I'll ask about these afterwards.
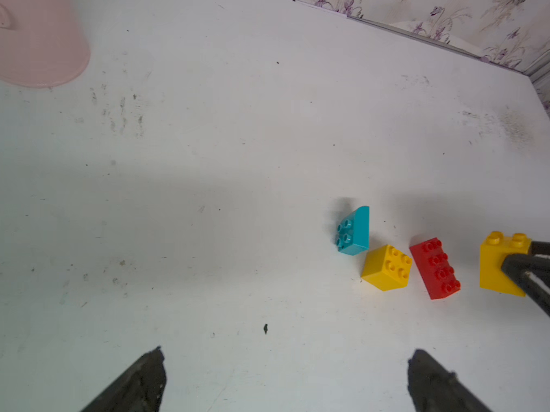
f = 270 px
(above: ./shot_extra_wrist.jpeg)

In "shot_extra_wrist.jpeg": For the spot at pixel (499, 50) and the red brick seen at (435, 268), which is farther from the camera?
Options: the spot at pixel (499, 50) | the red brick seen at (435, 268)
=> the spot at pixel (499, 50)
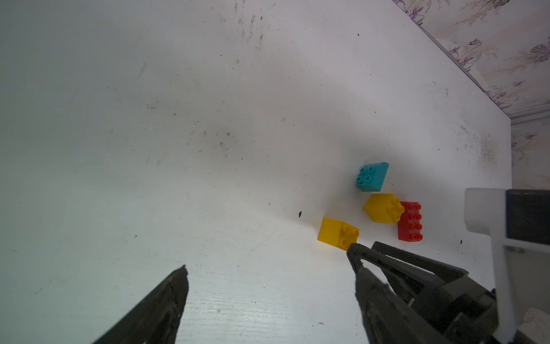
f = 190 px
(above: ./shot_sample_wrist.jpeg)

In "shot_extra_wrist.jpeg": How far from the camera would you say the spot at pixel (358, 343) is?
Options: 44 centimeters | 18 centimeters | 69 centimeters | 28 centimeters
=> 28 centimeters
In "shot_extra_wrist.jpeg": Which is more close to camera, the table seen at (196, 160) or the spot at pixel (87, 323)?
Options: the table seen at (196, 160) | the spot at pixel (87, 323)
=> the spot at pixel (87, 323)
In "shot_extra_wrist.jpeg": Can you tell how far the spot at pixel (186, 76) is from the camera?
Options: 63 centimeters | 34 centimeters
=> 34 centimeters
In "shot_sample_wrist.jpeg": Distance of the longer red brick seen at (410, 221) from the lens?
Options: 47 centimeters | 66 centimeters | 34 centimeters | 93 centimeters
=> 34 centimeters
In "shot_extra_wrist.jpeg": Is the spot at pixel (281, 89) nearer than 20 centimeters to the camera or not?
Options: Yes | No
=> No
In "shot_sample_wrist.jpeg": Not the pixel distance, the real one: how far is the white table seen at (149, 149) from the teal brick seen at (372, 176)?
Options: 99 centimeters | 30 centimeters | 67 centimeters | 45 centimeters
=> 30 centimeters
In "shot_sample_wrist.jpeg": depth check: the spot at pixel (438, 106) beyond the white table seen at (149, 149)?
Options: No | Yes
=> Yes
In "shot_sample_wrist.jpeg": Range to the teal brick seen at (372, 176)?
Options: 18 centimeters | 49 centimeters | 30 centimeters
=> 30 centimeters
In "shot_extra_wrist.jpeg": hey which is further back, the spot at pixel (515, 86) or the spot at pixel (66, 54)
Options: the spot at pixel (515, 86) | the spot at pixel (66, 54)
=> the spot at pixel (515, 86)
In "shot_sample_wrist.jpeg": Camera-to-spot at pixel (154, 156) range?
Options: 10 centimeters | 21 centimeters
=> 21 centimeters
